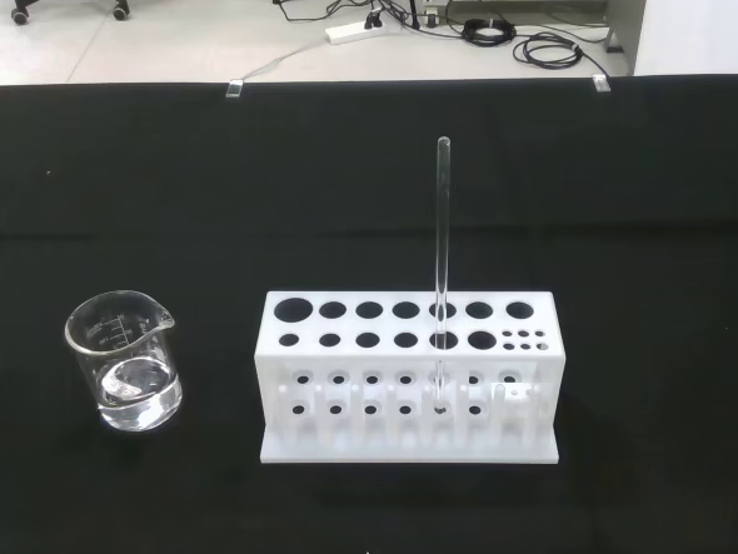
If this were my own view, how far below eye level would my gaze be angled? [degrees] 41 degrees.
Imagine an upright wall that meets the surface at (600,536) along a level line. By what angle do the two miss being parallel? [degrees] 90 degrees.
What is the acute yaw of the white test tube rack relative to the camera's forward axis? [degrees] 85 degrees.
